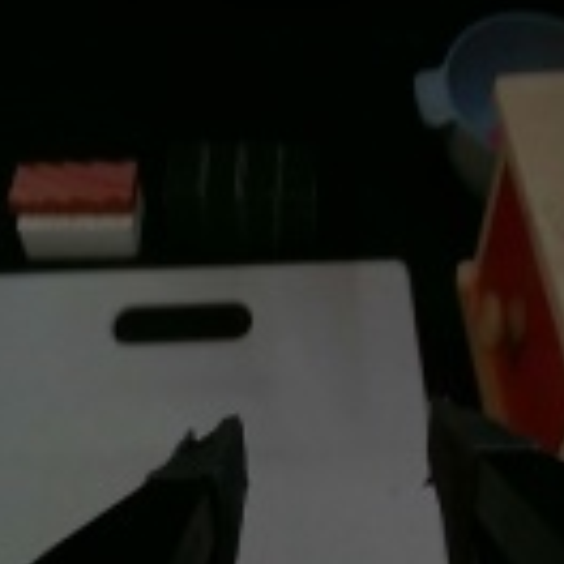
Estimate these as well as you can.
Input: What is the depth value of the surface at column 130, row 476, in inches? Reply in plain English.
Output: The distance between the lens and the surface at column 130, row 476 is 12.6 in.
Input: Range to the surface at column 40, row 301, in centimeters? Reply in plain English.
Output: In this image, the depth of the surface at column 40, row 301 is roughly 38.3 cm.
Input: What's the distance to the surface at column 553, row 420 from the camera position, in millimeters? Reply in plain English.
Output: The surface at column 553, row 420 appears at a camera distance of 264 mm.
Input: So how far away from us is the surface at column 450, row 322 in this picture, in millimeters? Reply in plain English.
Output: Along the camera's viewing axis, the surface at column 450, row 322 is 367 mm out.
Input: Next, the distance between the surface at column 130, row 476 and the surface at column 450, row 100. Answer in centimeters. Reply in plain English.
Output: A straight line from the surface at column 130, row 476 to the surface at column 450, row 100 would be 26.1 cm long.
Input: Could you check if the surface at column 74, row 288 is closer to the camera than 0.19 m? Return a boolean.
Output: False
